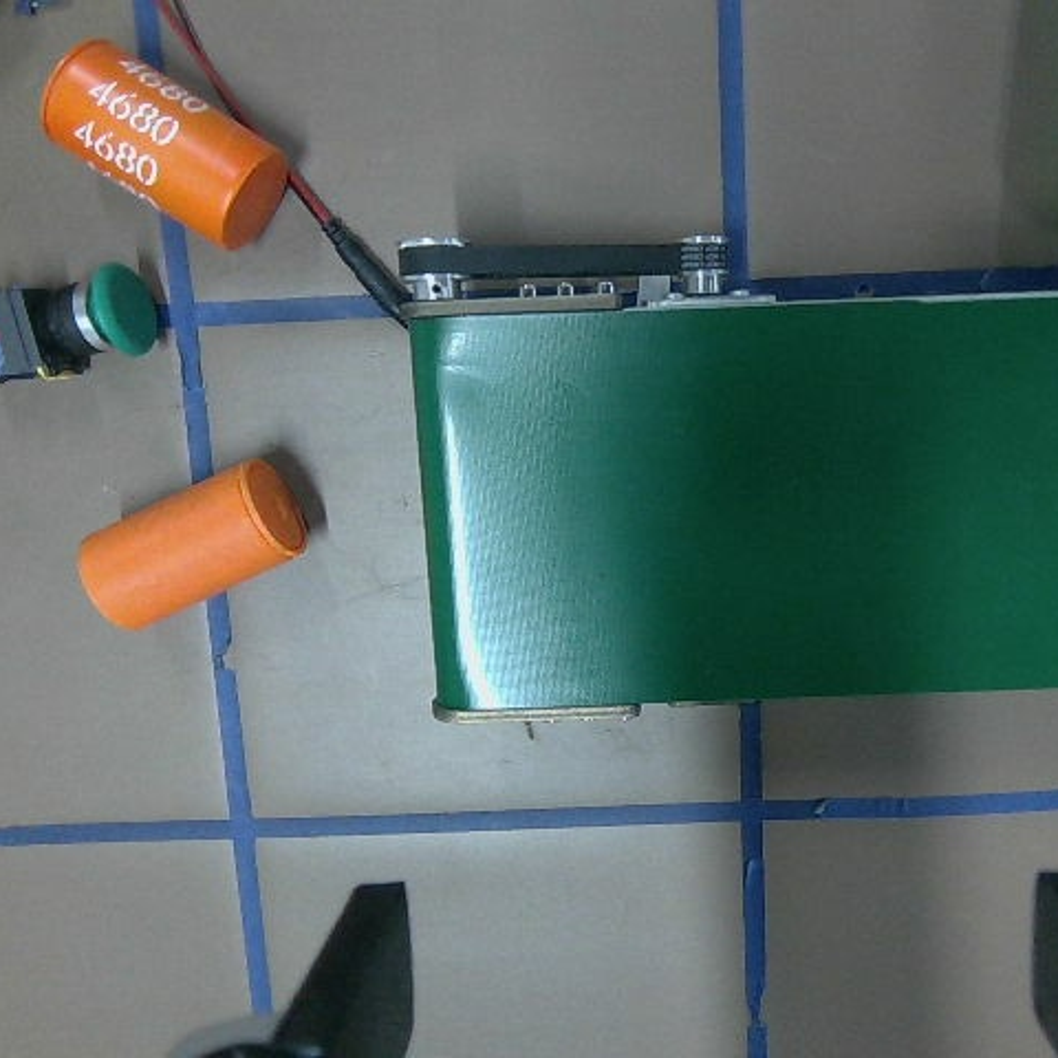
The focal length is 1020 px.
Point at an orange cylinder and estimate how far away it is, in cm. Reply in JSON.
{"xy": [115, 111], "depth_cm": 38.8}
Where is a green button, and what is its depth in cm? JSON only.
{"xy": [122, 307], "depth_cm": 41.9}
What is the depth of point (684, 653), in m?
0.390
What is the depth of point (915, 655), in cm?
39.1
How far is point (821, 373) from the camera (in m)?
0.373
